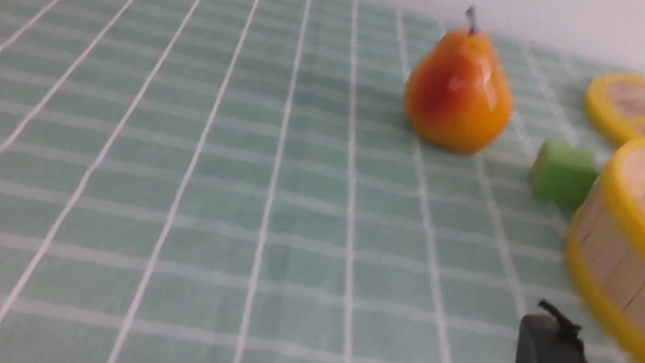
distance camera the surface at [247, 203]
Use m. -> roughly 0.368 meters
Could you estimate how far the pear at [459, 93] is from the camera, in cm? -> roughly 43.0 centimeters
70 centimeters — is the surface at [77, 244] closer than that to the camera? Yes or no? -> yes
